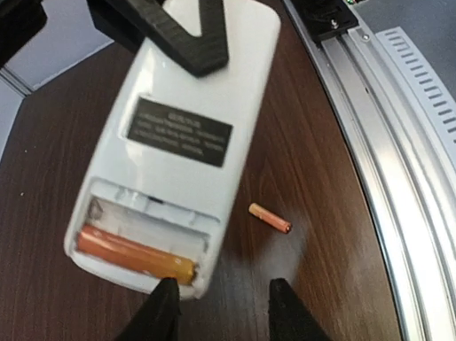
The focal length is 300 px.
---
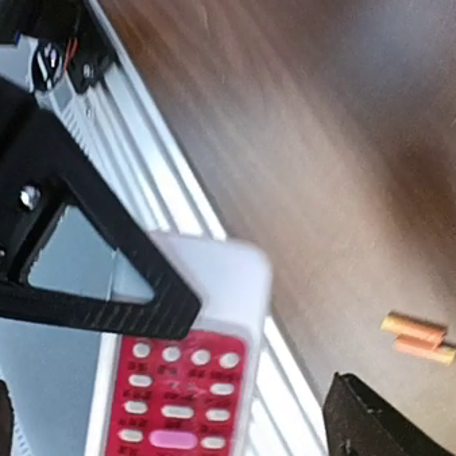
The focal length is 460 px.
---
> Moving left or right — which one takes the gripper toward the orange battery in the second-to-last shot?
left
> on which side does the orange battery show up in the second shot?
right
